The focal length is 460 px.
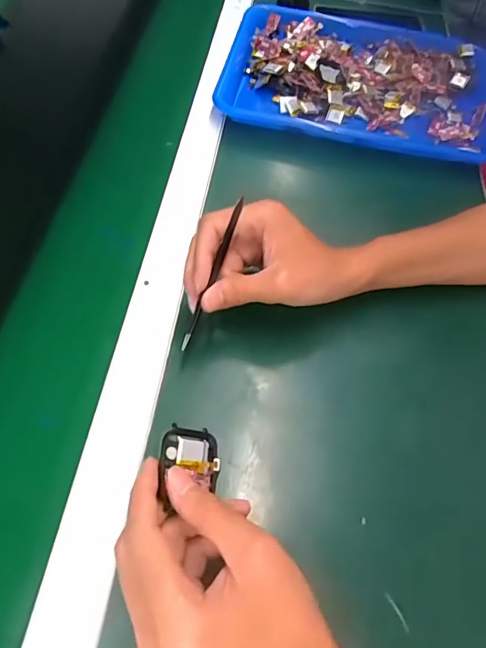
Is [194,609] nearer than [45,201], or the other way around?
[194,609]

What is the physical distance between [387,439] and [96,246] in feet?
3.843

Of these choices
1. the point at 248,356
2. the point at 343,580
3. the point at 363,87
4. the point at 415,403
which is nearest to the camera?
the point at 343,580

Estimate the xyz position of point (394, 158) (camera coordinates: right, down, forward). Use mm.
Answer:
(182, -199, 533)

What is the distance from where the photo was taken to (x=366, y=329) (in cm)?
38.3

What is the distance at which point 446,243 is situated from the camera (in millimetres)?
384

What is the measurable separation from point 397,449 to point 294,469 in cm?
8.0

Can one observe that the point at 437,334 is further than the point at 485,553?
Yes

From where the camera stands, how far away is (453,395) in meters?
0.360

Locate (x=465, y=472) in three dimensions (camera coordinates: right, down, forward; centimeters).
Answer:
(16.1, 10.7, 33.4)

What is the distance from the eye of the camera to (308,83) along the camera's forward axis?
0.509 m

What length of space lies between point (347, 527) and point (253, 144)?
40.7 centimetres

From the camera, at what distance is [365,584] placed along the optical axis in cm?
31.1

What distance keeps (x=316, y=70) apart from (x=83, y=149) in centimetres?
85.0

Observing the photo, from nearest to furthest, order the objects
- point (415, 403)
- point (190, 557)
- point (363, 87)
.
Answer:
point (190, 557) → point (415, 403) → point (363, 87)

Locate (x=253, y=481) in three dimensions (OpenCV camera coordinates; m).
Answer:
(0.008, 0.110, 0.329)

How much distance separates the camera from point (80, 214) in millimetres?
1287

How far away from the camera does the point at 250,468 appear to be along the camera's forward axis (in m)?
0.332

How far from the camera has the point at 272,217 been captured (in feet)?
1.081

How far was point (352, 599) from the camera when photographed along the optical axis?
30.7cm

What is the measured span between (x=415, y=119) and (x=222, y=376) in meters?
0.379

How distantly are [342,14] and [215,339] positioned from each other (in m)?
0.498

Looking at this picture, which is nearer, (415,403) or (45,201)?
(415,403)
